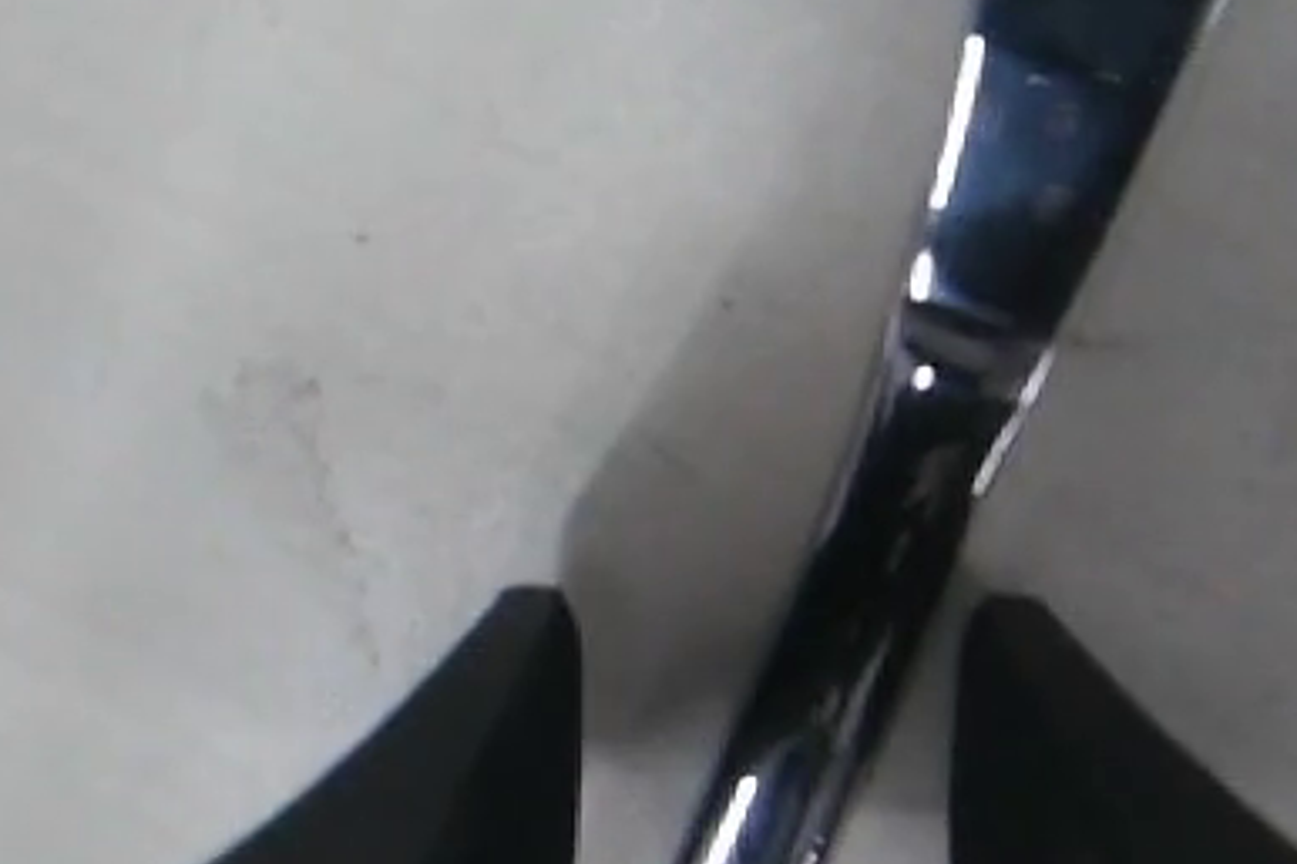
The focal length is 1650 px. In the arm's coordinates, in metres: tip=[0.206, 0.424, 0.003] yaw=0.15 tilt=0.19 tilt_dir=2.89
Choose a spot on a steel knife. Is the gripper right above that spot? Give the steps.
Steel knife: at (1066, 58)
Going straight down, the gripper lands at: (757, 730)
Error right in the picture ≈ 0.019 m
Error up in the picture ≈ 0.051 m
Picture right, in the arm's axes = (cos(yaw), sin(yaw)) = (cos(0.15), sin(0.15)) = (0.989, 0.149)
Picture up, in the arm's axes = (-sin(yaw), cos(yaw)) = (-0.149, 0.989)
Move = error right × picture right + error up × picture up = 0.019 × (0.989, 0.149) + 0.051 × (-0.149, 0.989) = (0.011, 0.053) m
New position = tip + move = (0.206, 0.424) + (0.011, 0.053) = (0.217, 0.477) m
Length of the move = √(0.011² + 0.053²) = 0.054 m
Lined up (within 0.02 m)? 0.054 ≥ 0.02, so no
